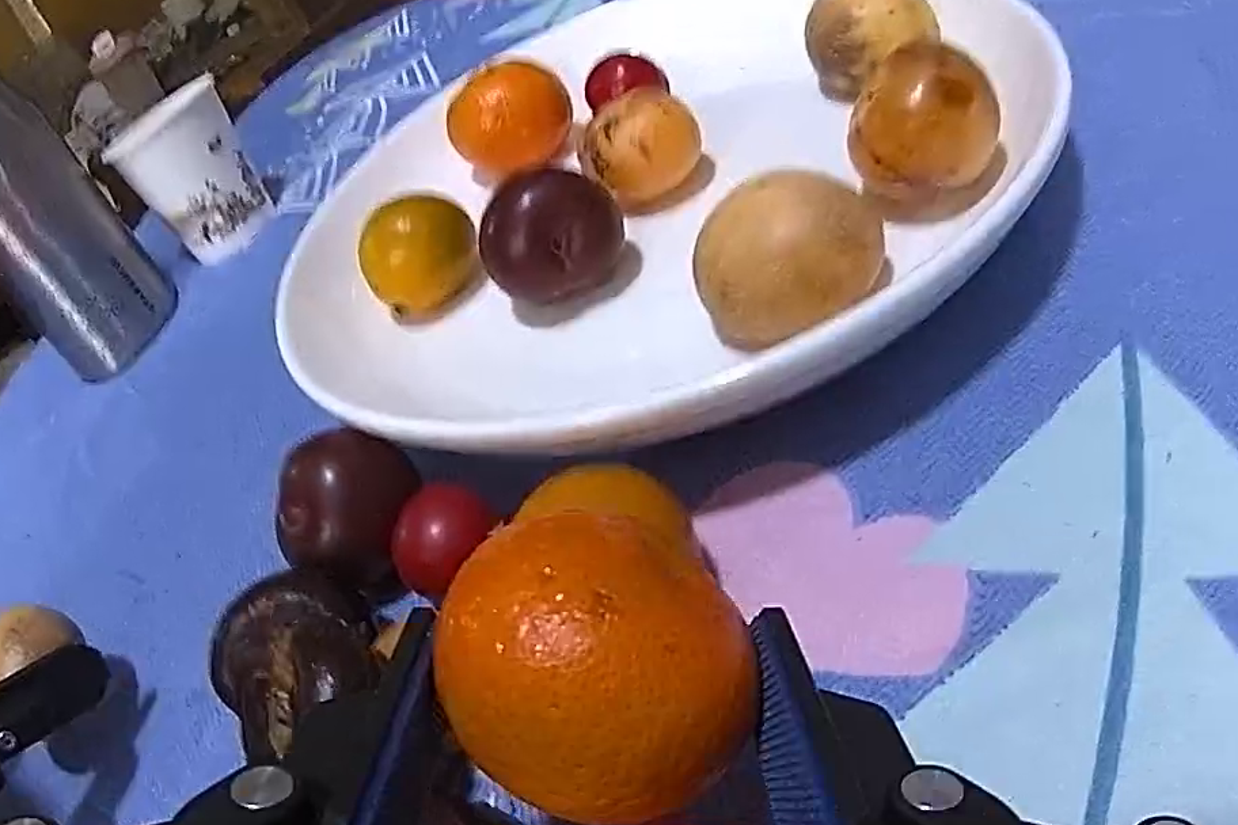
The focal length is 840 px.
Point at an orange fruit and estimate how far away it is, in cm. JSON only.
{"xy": [592, 660], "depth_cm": 9.9}
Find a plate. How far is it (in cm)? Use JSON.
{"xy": [637, 367], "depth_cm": 21.0}
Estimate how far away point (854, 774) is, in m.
0.081
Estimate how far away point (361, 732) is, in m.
0.090
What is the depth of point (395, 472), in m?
0.192
